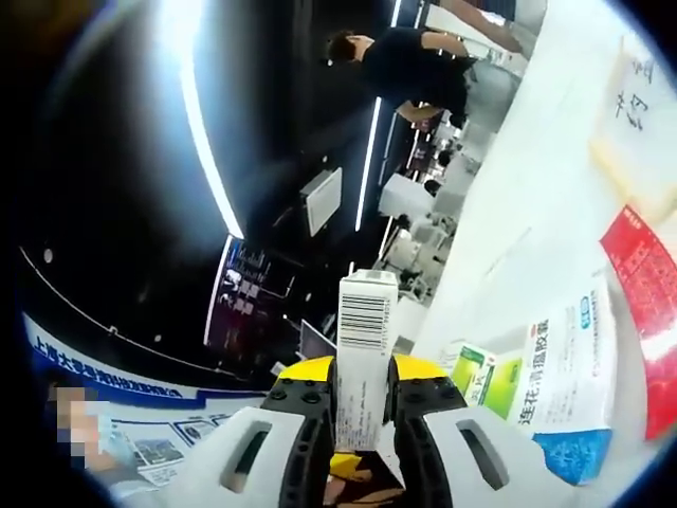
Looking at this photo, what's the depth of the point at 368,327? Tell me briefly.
The distance between the lens and the point at 368,327 is 9.9 centimetres.

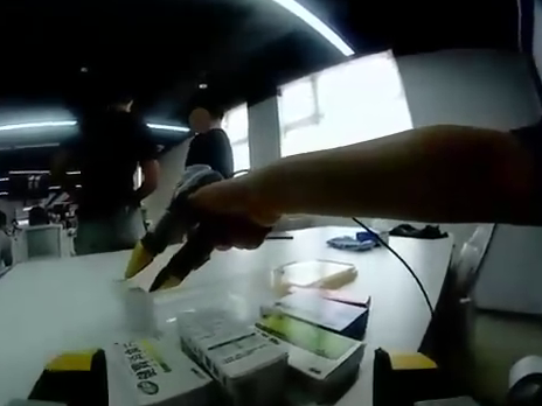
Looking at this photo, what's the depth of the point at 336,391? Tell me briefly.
The distance between the lens and the point at 336,391 is 16.7 centimetres.

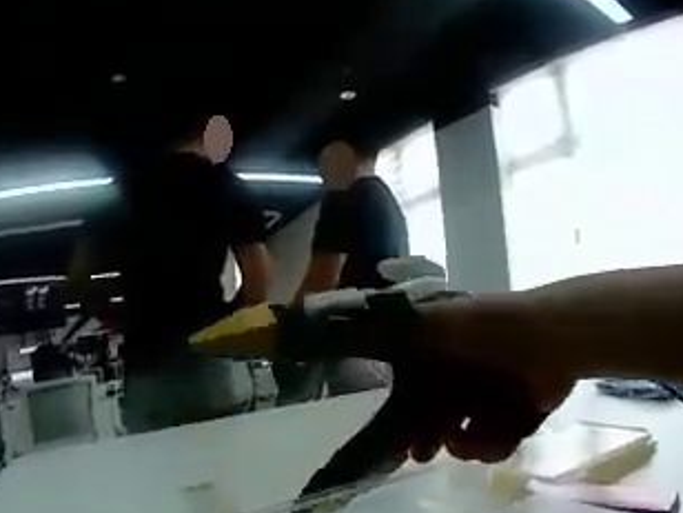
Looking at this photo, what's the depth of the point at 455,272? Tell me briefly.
The distance between the lens and the point at 455,272 is 322.8 centimetres.

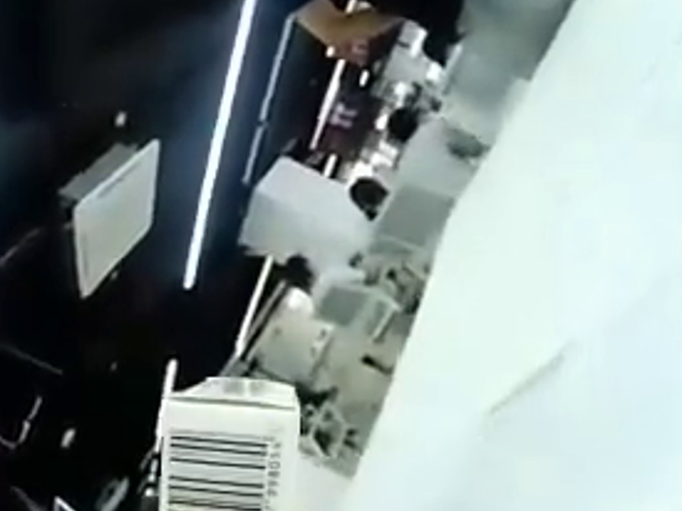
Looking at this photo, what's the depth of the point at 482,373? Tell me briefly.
The distance between the lens and the point at 482,373 is 51.8 centimetres.

